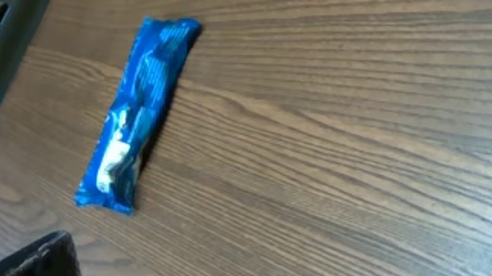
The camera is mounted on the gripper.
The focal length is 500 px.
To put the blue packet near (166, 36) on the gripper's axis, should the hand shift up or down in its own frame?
down

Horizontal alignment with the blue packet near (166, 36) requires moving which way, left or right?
left

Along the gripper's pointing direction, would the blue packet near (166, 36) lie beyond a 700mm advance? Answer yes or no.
no

